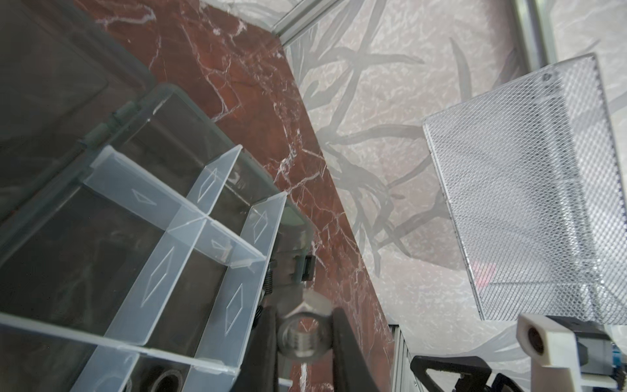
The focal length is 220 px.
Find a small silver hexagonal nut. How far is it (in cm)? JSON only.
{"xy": [303, 308], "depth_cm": 8.2}
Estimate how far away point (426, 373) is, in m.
0.238
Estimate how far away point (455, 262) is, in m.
0.488
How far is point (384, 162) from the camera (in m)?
0.482
